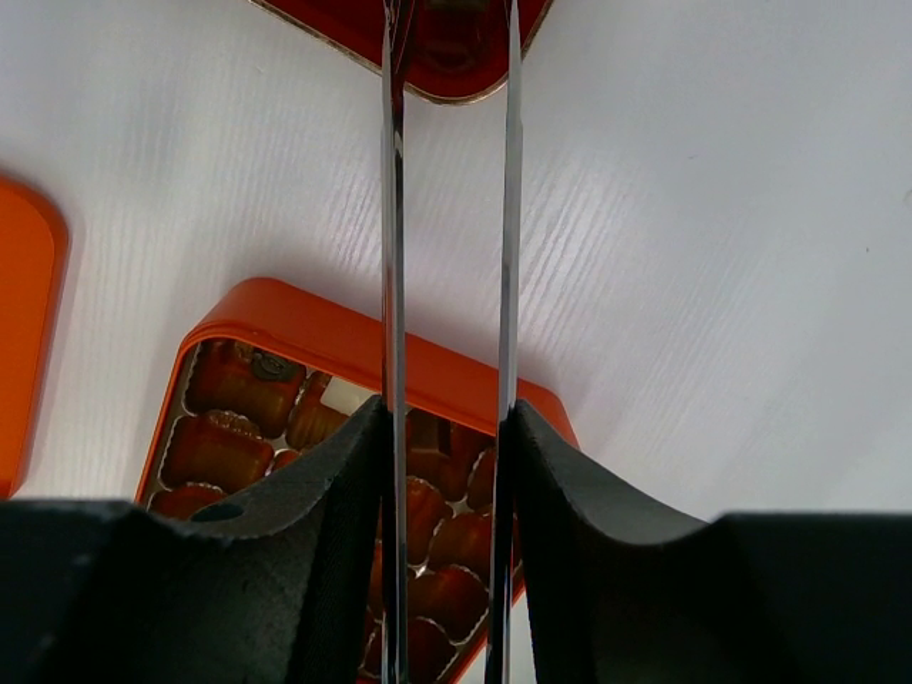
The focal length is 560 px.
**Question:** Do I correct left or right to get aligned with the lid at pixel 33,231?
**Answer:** Left

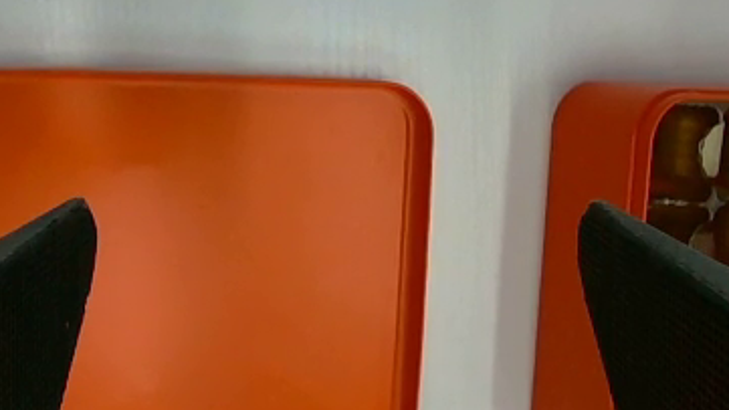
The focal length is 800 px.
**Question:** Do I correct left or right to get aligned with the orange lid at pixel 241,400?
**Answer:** Left

